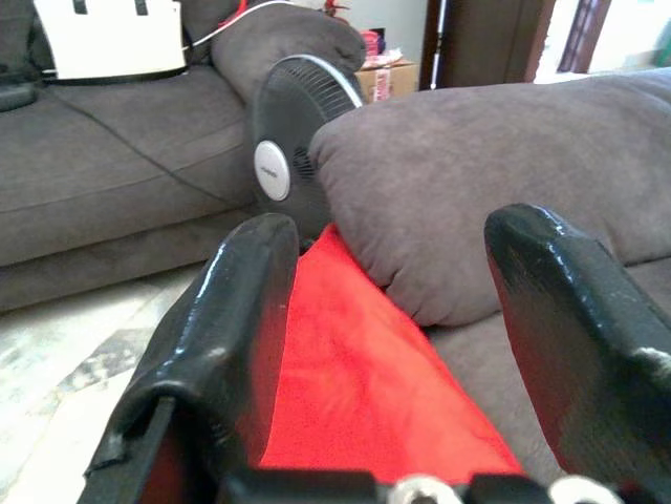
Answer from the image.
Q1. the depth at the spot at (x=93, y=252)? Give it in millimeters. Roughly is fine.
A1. Around 902 mm.

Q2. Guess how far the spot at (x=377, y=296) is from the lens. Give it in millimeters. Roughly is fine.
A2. Around 391 mm.

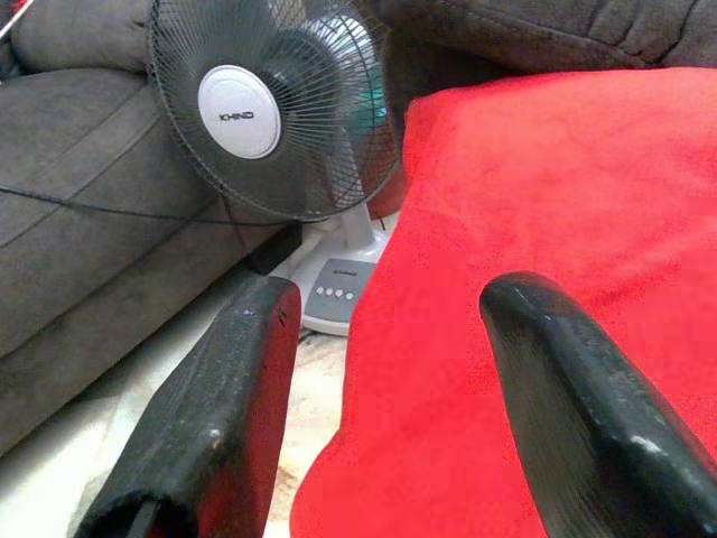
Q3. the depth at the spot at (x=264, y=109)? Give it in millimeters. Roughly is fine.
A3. Around 470 mm.

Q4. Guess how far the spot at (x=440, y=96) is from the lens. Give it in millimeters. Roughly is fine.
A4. Around 314 mm.

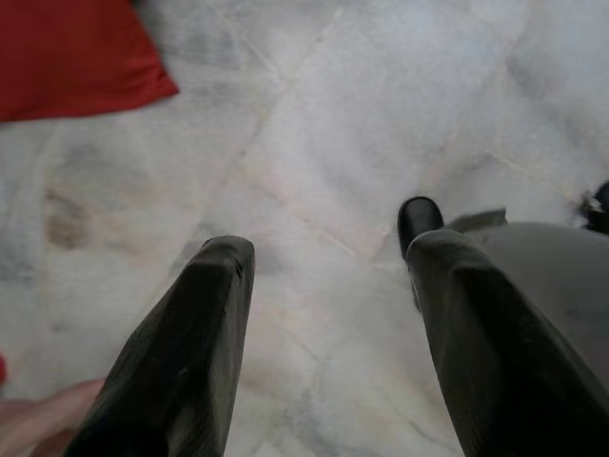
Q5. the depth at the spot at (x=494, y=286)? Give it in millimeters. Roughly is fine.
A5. Around 68 mm.

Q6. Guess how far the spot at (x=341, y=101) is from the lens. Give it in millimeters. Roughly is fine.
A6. Around 611 mm.

